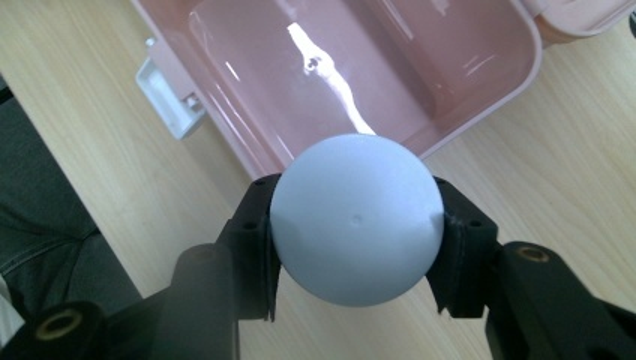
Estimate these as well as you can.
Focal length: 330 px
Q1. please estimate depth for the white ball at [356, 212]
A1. roughly 8.0 cm

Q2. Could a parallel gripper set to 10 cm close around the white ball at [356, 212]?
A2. yes

